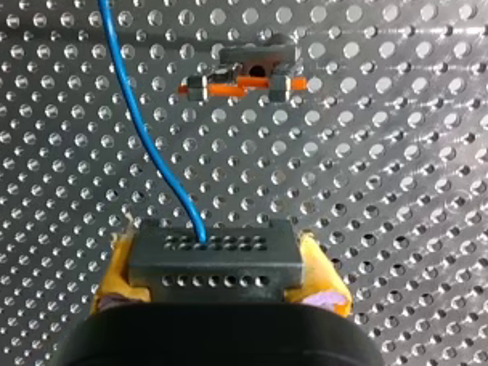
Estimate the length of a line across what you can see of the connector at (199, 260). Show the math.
True size ~ 4.4 cm
Endpoints: (127, 260), (301, 262)
Apparent size = sqrt((301 - 127)**2 + (262 - 260)**2) = 174 px
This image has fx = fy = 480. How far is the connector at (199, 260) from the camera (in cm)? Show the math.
Distance = focal length * true size / apparent size = 480 * 4.4 / 174 = 12.1 cm
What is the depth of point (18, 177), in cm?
36.6
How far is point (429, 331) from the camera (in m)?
0.334
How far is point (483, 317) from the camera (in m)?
0.322
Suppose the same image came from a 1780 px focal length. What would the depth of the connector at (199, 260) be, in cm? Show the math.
Distance = focal length * true size / apparent size = 1780 * 4.4 / 174 = 45.0 cm
